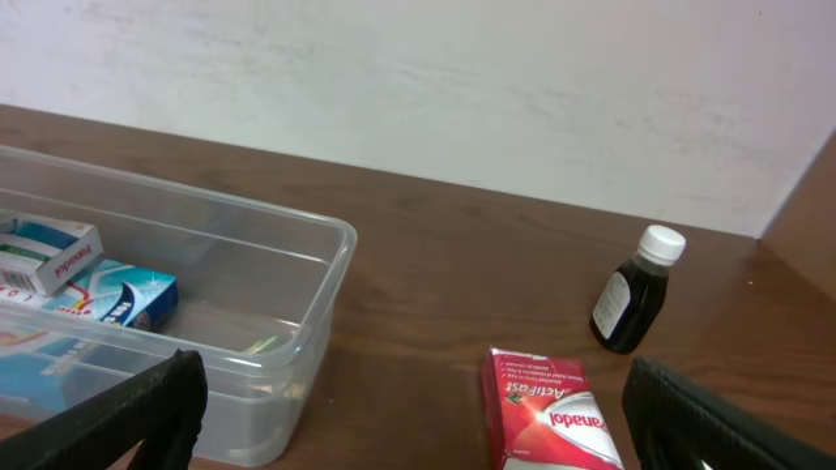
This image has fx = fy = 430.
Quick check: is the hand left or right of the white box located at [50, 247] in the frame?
right
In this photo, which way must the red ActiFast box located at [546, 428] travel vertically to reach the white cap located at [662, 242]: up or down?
up
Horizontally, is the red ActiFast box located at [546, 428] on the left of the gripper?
no
